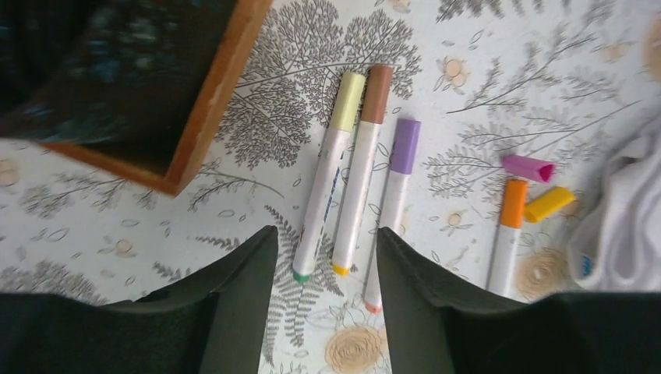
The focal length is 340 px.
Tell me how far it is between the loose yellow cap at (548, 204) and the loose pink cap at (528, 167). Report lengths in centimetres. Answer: 4.5
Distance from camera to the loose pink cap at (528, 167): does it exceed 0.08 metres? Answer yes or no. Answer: yes
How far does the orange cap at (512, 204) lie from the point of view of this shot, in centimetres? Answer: 21.6
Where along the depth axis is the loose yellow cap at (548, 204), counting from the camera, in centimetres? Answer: 22.0
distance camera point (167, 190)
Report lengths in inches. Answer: 5.3
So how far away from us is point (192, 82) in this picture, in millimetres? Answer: 125
